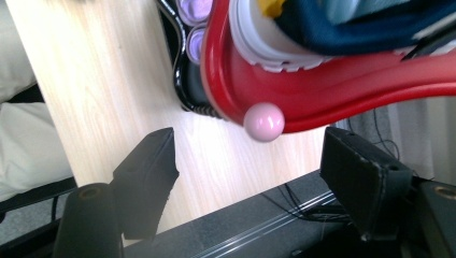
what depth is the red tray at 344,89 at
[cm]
19.1
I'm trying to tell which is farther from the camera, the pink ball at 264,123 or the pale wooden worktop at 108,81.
pale wooden worktop
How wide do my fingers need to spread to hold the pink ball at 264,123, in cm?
3.0
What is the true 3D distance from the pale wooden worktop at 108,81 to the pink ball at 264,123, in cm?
38.5
